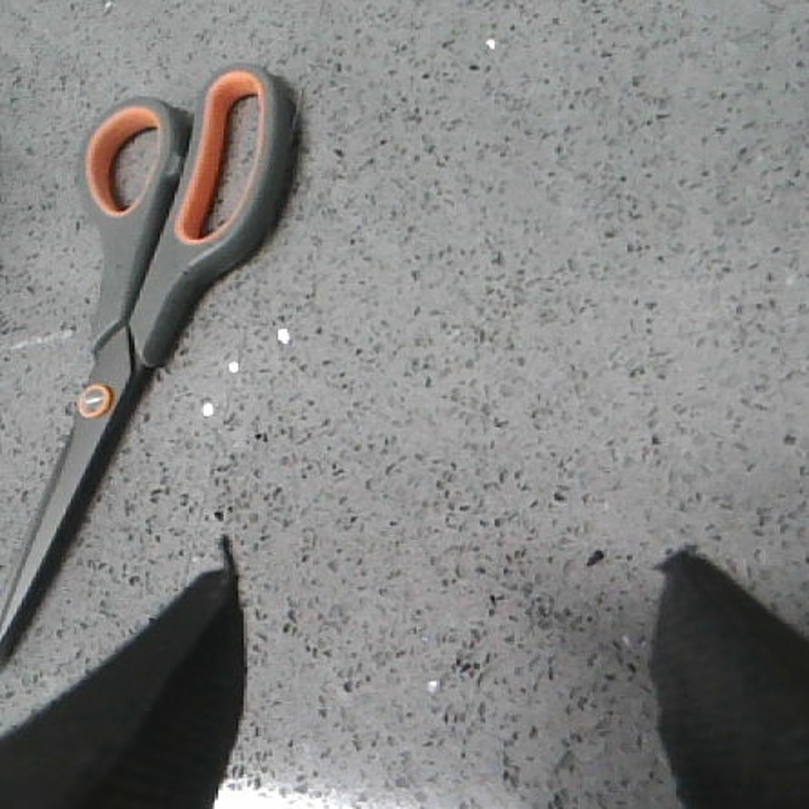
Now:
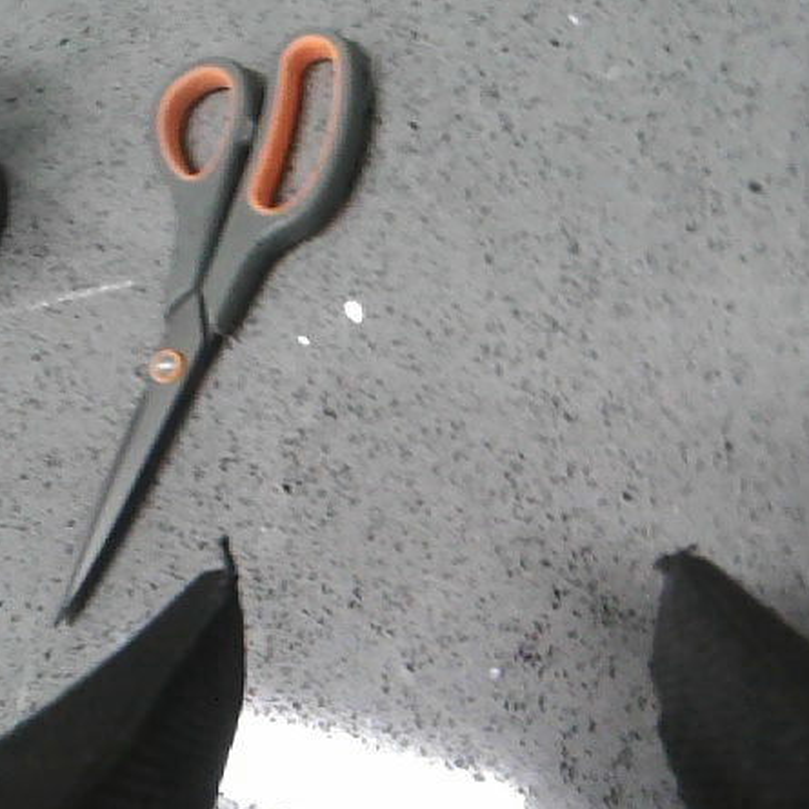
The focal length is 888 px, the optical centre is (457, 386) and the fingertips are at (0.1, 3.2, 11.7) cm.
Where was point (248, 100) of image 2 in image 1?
[175, 138]
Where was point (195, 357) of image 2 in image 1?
[124, 390]
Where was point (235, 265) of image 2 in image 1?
[163, 296]
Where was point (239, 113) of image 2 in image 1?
[166, 150]
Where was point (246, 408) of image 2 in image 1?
[177, 438]
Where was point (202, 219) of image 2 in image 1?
[130, 254]
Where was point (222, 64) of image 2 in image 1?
[149, 104]
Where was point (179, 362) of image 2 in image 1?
[107, 396]
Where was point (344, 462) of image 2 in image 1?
[276, 485]
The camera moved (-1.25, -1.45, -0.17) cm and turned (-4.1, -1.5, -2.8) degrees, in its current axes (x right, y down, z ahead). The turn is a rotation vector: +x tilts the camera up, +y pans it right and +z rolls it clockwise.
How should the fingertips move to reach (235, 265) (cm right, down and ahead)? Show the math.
In image 1: (163, 296)
Lens distortion: small
Corrected for the turn = (163, 296) rotated by (4.1, 1.5, 2.8) degrees = (192, 218)
Parallax in y = 218 − 265 = -47 px
Pixels from centre = 218 − 386 = -168 px
Depth = (focal length × move down − pixels from centre × move ahead) ÷ parallax = (888 × (-1.45) − (-168) × (-0.17)) ÷ (-47) = (-1287.6 − 28.56) ÷ (-47) = -1316.16 ÷ (-47) = 28.0 cm
Right of the camera = (x − centre x) × depth ÷ focal length = (235 − 457) × 28.0 ÷ 888 = -7.0 cm
Down from the camera = (y − centre y) × depth ÷ focal length = (265 − 386) × 28.0 ÷ 888 = -3.8 cm
Offset = (right, down, depth) − fingertips = (-7.0, -3.8, 28.0) − (0.1, 3.2, 11.7) = (-7.1, -7.0, 16.3) cm
If I closed now, would that point be between the fingertips? no
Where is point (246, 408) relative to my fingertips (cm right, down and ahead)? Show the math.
In image 1: (177, 438)
Lens distortion: small
Corrected for the turn = (177, 438) rotated by (4.1, 1.5, 2.8) degrees = (202, 361)
Parallax in y = 361 − 408 = -47 px
Pixels from centre = 361 − 386 = -25 px
Depth = (focal length × move down − pixels from centre × move ahead) ÷ parallax = (888 × (-1.45) − (-25) × (-0.17)) ÷ (-47) = (-1287.6 − 4.25) ÷ (-47) = -1291.85 ÷ (-47) = 27.5 cm
Right of the camera = (x − centre x) × depth ÷ focal length = (246 − 457) × 27.5 ÷ 888 = -6.5 cm
Down from the camera = (y − centre y) × depth ÷ focal length = (408 − 386) × 27.5 ÷ 888 = 0.7 cm
Offset = (right, down, depth) − fingertips = (-6.5, 0.7, 27.5) − (0.1, 3.2, 11.7) = (-6.6, -2.5, 15.8) cm
If I closed now, would that point be between the fingertips? no
